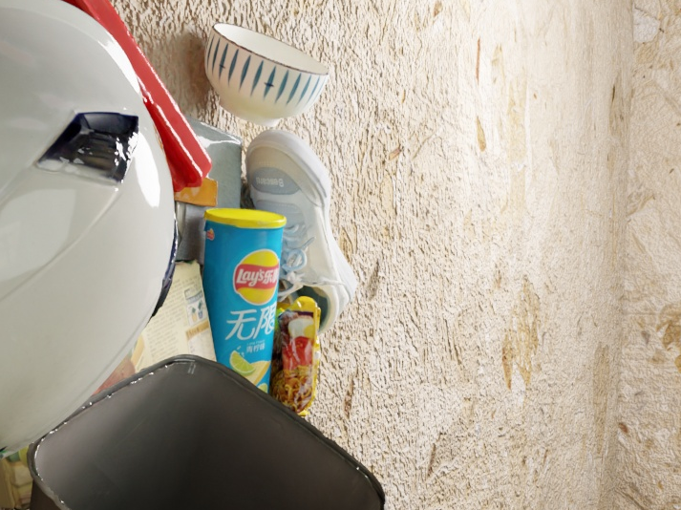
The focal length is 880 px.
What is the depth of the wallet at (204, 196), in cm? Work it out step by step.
Endpoints: (193, 118), (190, 261)
True span ≈ 13.0 cm
Span in the image = √((193 − 190)² + (261 − 118)²) = 143 px
Depth = focal length × true span / span in the image = 880 × 13.0 / 143 = 80.0 cm
